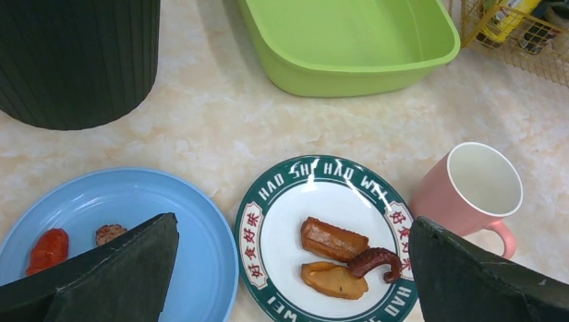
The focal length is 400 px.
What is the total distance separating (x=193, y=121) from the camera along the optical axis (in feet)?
1.517

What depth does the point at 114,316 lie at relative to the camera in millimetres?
97

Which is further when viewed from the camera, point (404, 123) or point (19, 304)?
point (404, 123)

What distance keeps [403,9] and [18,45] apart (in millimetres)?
513

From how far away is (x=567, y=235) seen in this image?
498mm

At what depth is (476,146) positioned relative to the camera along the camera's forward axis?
0.401m

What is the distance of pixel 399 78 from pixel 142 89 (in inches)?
12.07

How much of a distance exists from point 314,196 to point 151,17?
24.3 cm

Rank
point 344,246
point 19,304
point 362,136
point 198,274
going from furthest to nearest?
point 362,136, point 344,246, point 198,274, point 19,304

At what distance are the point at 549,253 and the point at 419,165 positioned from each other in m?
0.189

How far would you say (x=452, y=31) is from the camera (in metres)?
0.528

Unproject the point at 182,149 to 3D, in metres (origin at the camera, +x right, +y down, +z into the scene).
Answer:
(-0.112, -0.012, 0.441)

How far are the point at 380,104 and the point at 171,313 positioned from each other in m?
0.368

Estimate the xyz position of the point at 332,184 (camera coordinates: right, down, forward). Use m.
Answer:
(0.055, 0.026, 0.449)

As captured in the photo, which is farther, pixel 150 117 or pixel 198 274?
pixel 150 117

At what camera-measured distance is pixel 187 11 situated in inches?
21.72

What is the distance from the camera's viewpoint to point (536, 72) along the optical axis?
659 millimetres

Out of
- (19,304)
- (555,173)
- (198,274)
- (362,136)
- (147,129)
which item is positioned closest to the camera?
(19,304)

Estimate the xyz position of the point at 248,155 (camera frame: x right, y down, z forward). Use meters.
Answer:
(-0.040, -0.006, 0.456)

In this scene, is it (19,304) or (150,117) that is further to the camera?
(150,117)

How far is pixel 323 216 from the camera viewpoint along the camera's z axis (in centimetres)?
43.1

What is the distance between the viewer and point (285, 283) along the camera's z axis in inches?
15.08

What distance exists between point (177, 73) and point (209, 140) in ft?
0.340
